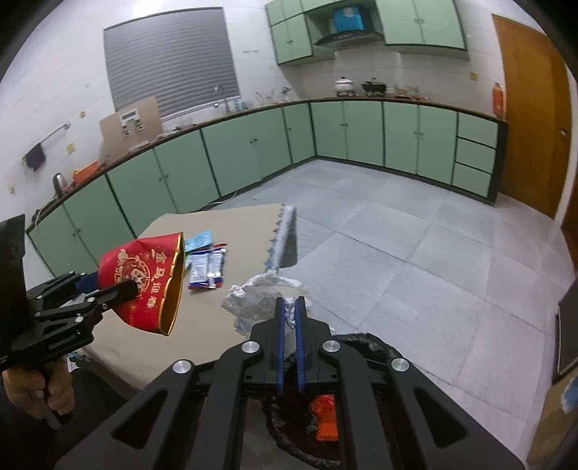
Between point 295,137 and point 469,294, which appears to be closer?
point 469,294

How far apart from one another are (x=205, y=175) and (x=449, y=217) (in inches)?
79.97

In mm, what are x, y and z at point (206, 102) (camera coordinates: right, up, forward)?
(-904, 1579, 1938)

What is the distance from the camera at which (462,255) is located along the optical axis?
3.354ft

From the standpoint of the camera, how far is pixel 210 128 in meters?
1.645

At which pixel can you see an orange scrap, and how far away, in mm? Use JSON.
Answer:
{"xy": [325, 416], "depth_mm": 504}

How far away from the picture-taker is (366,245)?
1.244m

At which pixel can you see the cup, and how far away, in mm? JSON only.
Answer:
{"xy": [145, 282], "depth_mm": 170}

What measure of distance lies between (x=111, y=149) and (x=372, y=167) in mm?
2553

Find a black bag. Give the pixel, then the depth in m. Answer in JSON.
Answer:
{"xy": [361, 344], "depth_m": 0.496}

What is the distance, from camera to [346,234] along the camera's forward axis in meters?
1.366

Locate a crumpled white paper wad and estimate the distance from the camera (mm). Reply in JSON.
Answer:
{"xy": [264, 300], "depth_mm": 140}

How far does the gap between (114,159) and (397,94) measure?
262.0 centimetres

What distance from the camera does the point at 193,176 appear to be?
173.1 cm

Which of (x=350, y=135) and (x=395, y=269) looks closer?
(x=395, y=269)

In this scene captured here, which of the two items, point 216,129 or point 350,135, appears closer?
point 216,129

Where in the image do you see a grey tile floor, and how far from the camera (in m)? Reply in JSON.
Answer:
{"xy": [415, 253], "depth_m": 1.119}

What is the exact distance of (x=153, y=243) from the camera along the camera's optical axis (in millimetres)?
182

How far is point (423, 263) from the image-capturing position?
1.050 metres

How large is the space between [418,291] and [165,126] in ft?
8.204

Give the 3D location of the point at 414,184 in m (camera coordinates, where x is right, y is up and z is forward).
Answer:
(1.183, 0.585, 1.807)

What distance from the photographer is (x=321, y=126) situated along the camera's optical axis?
232.3 cm
